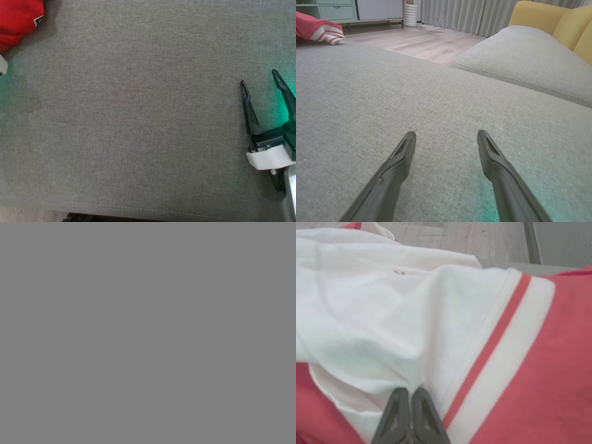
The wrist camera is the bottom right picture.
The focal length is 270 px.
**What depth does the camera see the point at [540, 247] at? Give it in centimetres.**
68.9 cm

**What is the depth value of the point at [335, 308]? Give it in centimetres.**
11.3 cm

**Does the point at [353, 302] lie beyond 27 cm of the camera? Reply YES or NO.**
NO

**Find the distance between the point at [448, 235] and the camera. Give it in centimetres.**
102.9 cm

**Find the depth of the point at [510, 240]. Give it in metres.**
1.042 m

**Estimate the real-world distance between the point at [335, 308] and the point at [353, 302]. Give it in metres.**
0.008 m

